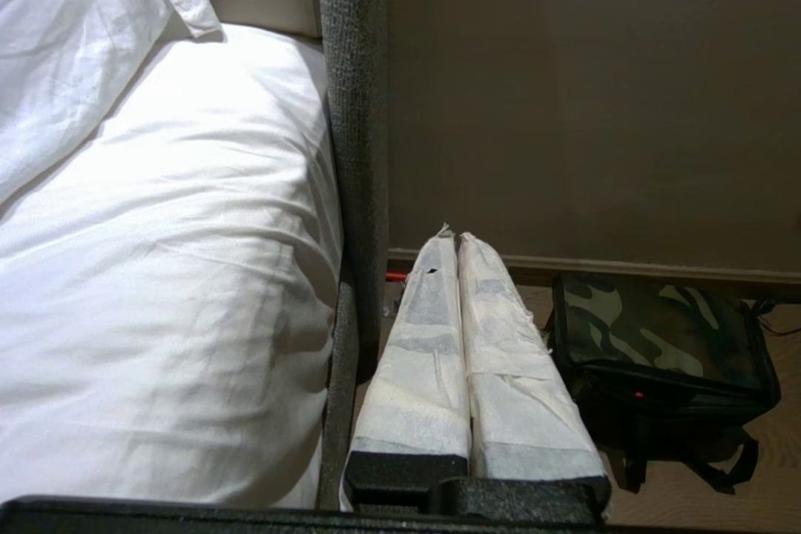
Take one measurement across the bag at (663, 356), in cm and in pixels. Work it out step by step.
True size ≈ 29.6 cm
Edge pixels: (655, 458), (669, 284)
Apparent size = sqrt((669 - 655)^2 + (458 - 284)^2) = 175 px
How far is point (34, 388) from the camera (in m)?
0.233
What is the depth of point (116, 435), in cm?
22.8
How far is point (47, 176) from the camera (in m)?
0.330
